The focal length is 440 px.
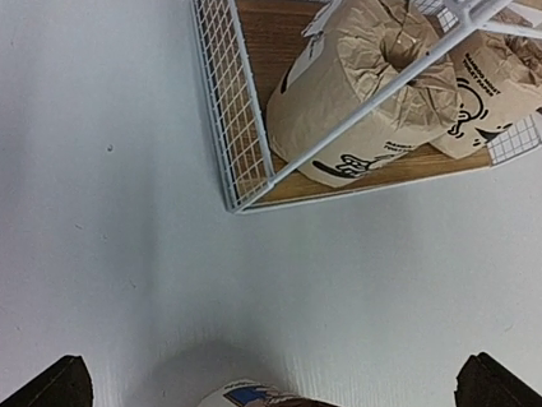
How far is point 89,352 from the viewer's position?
0.27m

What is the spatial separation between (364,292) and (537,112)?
15.17 inches

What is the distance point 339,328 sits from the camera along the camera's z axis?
0.34 meters

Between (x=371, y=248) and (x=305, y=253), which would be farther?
(x=371, y=248)

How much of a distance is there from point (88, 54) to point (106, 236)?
145mm

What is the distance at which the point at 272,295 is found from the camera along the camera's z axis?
0.32 meters

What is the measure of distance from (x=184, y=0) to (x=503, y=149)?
388mm

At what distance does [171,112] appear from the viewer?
32.5cm

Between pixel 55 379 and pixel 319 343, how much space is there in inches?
10.50

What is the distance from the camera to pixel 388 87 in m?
0.15

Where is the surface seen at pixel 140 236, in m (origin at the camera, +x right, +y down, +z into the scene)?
(-0.091, 0.024, 0.296)

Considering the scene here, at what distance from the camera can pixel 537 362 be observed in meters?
0.41

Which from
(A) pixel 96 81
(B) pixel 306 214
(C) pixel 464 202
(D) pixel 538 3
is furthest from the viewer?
(C) pixel 464 202

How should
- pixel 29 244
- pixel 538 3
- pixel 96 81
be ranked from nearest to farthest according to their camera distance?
pixel 538 3, pixel 29 244, pixel 96 81

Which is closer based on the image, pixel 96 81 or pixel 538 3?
pixel 538 3

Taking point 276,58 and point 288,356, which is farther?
point 276,58

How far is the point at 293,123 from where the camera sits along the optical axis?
0.958 feet

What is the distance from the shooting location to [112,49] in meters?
0.32

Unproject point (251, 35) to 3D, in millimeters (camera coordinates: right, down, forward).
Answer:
(-17, -144, 354)

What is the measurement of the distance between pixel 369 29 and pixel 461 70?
0.379 feet

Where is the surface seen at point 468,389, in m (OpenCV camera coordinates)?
(0.047, 0.046, 0.092)

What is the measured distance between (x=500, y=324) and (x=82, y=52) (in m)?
0.47

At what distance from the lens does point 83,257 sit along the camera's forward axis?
0.28 m
